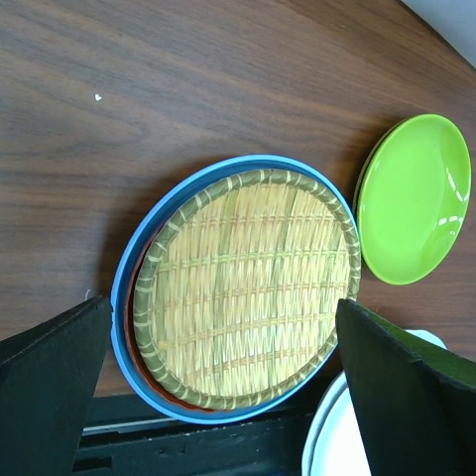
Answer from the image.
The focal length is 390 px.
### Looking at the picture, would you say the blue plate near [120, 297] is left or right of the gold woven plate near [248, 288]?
left

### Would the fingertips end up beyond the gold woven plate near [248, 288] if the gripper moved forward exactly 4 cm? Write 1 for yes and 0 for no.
0

